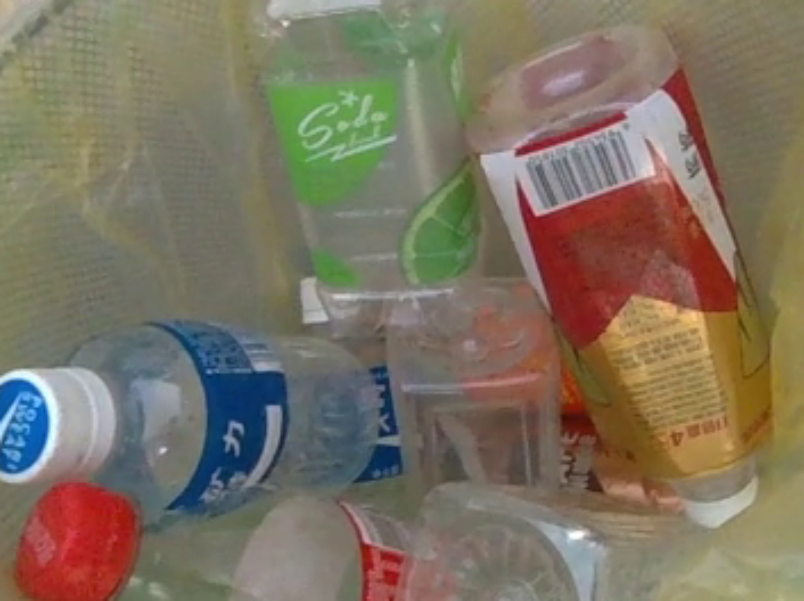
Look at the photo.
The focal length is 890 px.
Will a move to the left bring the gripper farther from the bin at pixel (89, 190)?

no

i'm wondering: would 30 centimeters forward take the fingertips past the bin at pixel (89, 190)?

yes

